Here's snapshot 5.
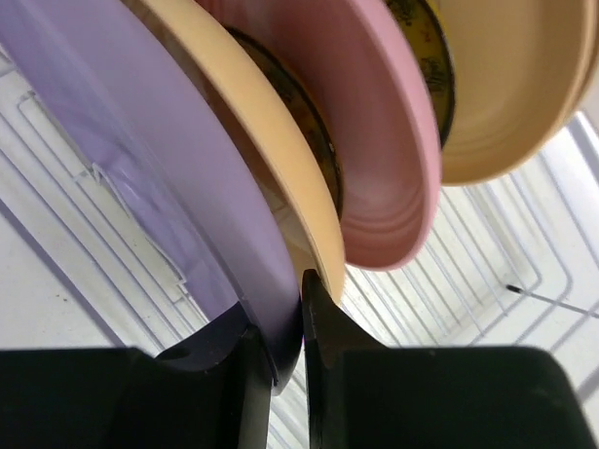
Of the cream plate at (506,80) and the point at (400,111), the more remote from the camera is the cream plate at (506,80).
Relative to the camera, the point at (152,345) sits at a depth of 298 millimeters.
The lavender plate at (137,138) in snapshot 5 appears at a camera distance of 82 millimeters.
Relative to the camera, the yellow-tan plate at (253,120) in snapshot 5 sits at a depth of 104 millimeters.
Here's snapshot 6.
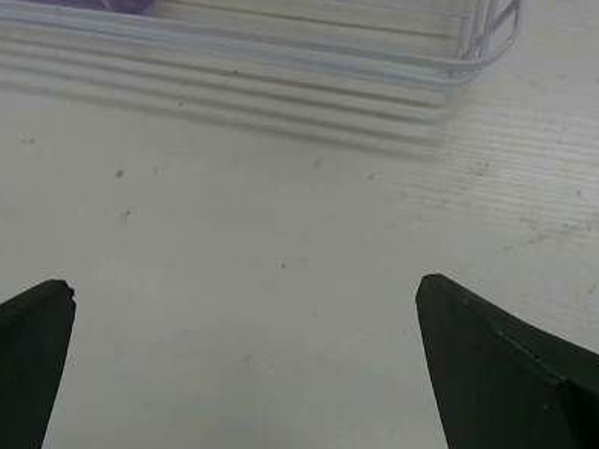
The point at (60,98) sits 395 millimeters from the camera.
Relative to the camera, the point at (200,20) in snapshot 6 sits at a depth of 382 millimeters.
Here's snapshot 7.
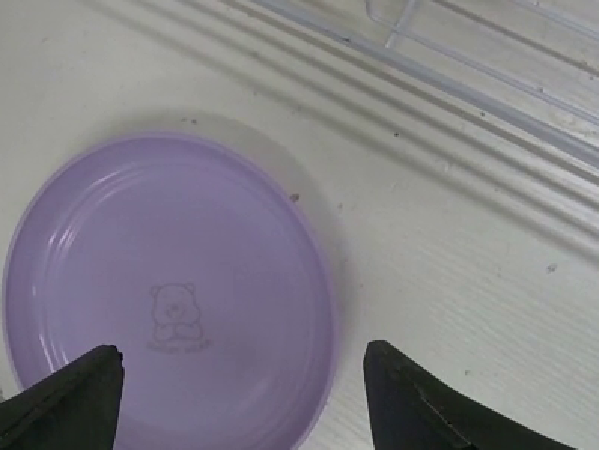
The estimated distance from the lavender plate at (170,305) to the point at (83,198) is 80 millimeters.
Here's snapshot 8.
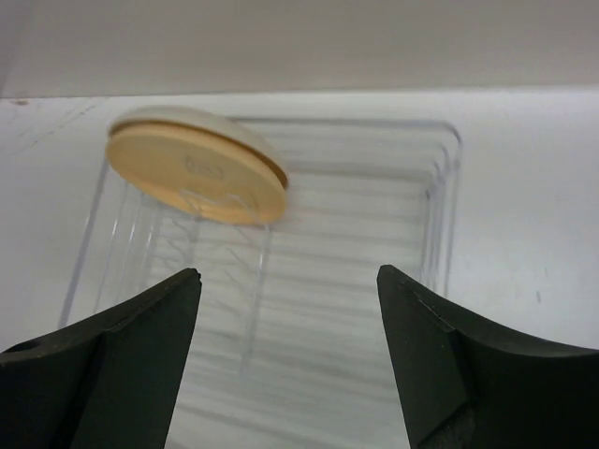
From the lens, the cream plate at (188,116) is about 322 millimeters away.
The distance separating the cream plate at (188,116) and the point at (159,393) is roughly 265 millimeters.
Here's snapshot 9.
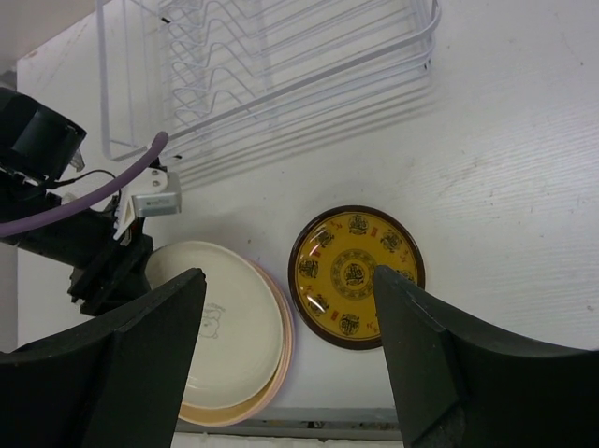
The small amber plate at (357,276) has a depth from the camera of 397 millimeters.
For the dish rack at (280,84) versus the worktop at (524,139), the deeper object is the dish rack.
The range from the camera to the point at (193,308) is 134 millimeters.
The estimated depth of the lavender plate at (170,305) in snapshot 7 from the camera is 323 millimeters.
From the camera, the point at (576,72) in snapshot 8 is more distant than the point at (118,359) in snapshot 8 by 343 millimeters.
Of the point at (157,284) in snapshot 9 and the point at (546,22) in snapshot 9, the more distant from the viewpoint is the point at (157,284) in snapshot 9.
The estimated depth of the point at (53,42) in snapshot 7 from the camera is 351 millimeters.
